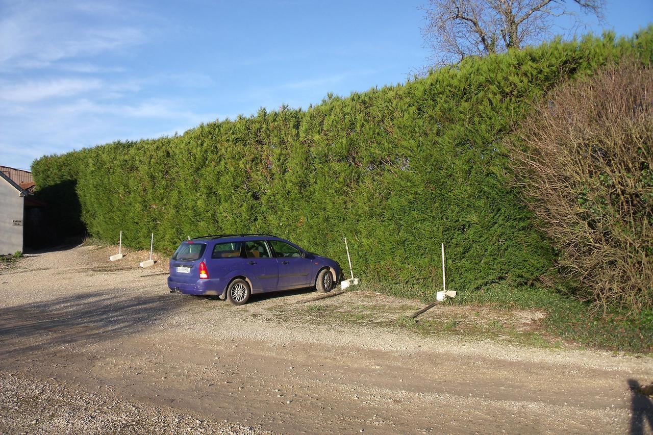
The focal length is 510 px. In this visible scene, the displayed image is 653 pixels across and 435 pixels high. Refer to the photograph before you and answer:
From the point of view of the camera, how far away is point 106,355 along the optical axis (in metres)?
7.73

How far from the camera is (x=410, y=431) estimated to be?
4855 millimetres

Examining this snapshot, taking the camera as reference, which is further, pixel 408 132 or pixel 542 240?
pixel 408 132

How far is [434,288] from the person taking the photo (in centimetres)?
1156

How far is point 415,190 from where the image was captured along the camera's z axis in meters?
11.4

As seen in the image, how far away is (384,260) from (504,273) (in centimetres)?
296

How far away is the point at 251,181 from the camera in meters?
15.9

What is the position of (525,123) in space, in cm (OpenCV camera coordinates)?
(365, -173, 941)

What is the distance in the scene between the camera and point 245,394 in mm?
5973

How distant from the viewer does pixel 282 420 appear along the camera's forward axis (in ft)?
17.0

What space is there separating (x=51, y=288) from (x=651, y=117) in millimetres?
14744

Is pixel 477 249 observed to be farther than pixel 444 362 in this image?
Yes

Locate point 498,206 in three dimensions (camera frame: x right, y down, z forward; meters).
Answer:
(3.42, -0.21, 10.24)

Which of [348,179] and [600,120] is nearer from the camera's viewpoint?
[600,120]

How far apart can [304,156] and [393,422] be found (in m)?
9.77

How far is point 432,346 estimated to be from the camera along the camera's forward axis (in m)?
7.92

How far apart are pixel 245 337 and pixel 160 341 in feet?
4.59

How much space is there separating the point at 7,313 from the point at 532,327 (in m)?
10.6

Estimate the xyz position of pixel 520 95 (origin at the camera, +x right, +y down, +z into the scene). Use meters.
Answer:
(3.76, -2.37, 9.98)

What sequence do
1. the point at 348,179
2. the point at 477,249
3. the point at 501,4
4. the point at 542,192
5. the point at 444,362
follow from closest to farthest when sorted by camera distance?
the point at 444,362, the point at 542,192, the point at 477,249, the point at 348,179, the point at 501,4

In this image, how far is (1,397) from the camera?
5.82m

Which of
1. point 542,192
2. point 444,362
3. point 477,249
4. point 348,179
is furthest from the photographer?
point 348,179

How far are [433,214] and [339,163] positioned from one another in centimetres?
302
